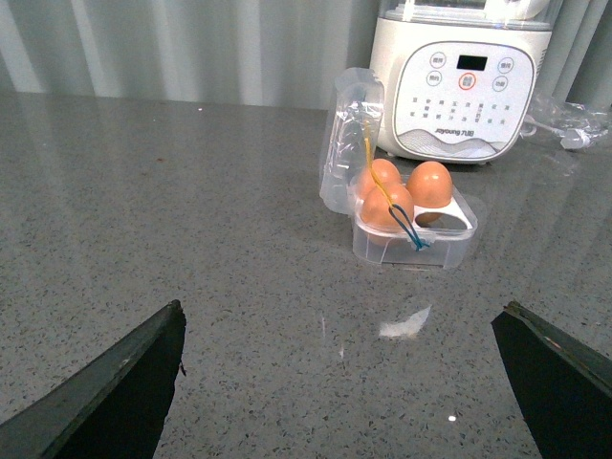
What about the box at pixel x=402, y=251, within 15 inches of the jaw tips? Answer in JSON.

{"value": true}

